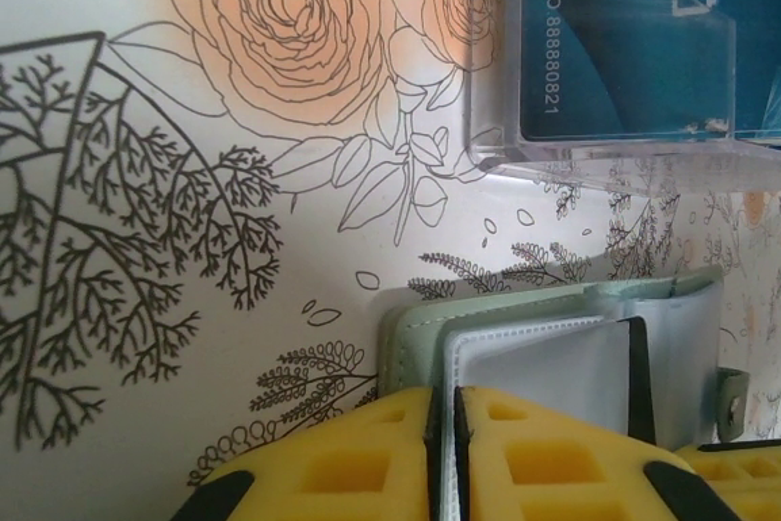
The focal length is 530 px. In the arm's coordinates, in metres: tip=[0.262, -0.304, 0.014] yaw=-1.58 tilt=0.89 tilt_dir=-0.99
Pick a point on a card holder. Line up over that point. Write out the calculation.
Card holder: at (408, 343)
Spot straight below the gripper: (414, 397)
Error right in the image ≈ -0.003 m
Error up in the image ≈ 0.012 m
Image right, in the arm's axes = (cos(yaw), sin(yaw)) = (cos(-1.58), sin(-1.58)) = (-0.009, -1.000)
Image up, in the arm's axes = (-sin(yaw), cos(yaw)) = (1.000, -0.009)
Move = error right · image right + error up · image up = -0.003 · (-0.009, -1.000) + 0.012 · (1.000, -0.009) = (0.012, 0.003) m
Target = tip + move = (0.262, -0.304) + (0.012, 0.003) = (0.274, -0.301) m
Length of the move = √(0.012² + 0.003²) = 0.012 m
Lined up before moving (within 0.02 m)? 0.012 < 0.02, so yes
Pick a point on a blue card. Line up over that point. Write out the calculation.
Blue card: at (650, 11)
Spot straight below the gripper: (414, 397)
Error right in the image ≈ 0.030 m
Error up in the image ≈ 0.072 m
Image right, in the arm's axes = (cos(yaw), sin(yaw)) = (cos(-1.58), sin(-1.58)) = (-0.009, -1.000)
Image up, in the arm's axes = (-sin(yaw), cos(yaw)) = (1.000, -0.009)
Move = error right · image right + error up · image up = 0.030 · (-0.009, -1.000) + 0.072 · (1.000, -0.009) = (0.072, -0.031) m
Target = tip + move = (0.262, -0.304) + (0.072, -0.031) = (0.334, -0.335) m
Length of the move = √(0.072² + (-0.031)²) = 0.078 m
Lined up before moving (within 0.02 m)? 0.078 ≥ 0.02, so no
